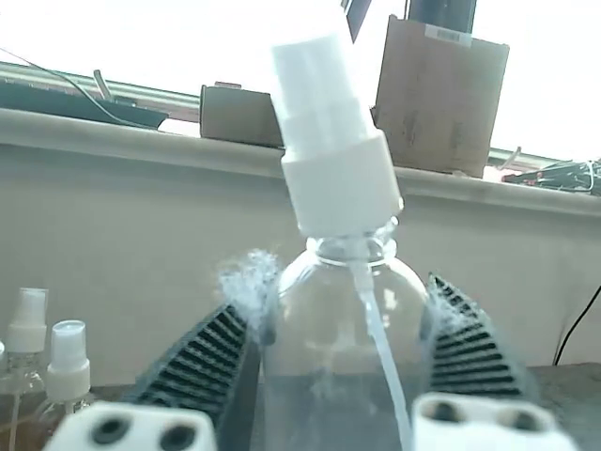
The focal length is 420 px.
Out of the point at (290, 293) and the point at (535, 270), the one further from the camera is the point at (535, 270).
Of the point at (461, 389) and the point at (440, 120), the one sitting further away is the point at (440, 120).
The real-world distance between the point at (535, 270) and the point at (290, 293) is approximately 62.0cm.
